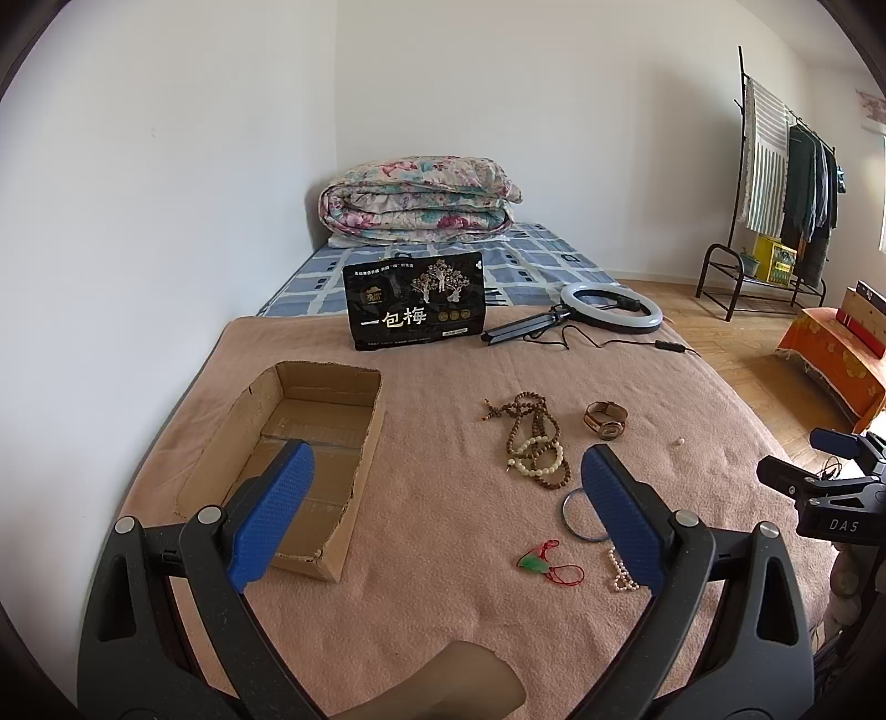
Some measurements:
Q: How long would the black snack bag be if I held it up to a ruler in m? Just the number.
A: 0.237
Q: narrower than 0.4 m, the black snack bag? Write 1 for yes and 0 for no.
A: 1
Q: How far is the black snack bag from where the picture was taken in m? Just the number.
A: 0.570
